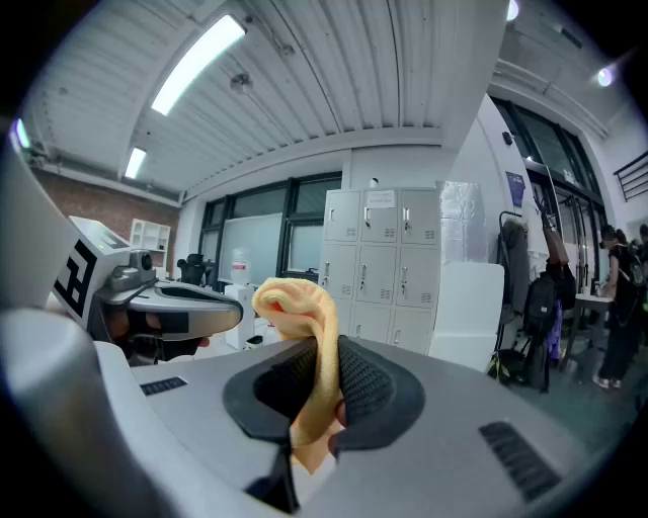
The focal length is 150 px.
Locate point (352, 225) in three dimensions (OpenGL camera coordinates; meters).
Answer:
(0.211, 0.279, -1.203)

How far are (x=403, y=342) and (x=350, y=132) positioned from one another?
2423 mm

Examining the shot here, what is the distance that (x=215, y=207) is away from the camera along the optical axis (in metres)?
3.281

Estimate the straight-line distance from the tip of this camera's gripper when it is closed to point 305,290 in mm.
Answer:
32

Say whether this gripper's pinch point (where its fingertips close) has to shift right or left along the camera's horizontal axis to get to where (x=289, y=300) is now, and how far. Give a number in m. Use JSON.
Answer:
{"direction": "left", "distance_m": 0.019}

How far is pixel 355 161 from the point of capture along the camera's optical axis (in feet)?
5.696

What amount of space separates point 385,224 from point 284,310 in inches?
45.74

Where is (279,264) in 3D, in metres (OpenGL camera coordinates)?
(-0.716, -0.073, -2.293)

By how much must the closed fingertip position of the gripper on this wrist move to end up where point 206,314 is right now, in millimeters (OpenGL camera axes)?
(-99, 5, -4)

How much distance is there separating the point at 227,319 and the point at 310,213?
212.4cm

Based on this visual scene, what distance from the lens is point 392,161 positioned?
5.172ft

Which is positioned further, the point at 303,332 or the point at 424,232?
the point at 424,232

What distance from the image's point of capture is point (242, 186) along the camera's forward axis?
269.8cm

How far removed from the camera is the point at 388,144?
1560 millimetres

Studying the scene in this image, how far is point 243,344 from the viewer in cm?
178.0

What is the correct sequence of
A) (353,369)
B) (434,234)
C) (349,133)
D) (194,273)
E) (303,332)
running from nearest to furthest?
(353,369) < (303,332) < (434,234) < (349,133) < (194,273)

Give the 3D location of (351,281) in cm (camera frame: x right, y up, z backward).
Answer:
(19.6, -17.1, -117.5)

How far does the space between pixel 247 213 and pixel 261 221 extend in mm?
543

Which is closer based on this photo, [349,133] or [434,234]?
[434,234]

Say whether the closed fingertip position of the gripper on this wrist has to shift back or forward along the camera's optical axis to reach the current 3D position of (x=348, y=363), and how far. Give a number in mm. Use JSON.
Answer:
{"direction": "back", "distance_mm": 19}

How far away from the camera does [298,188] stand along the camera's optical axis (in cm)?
243.9

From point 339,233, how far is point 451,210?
3.027ft

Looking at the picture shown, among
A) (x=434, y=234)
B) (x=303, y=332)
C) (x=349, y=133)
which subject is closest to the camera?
(x=303, y=332)

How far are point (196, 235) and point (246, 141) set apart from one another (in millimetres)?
2768

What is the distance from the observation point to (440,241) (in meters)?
0.963

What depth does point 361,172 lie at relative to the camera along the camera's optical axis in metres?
1.700
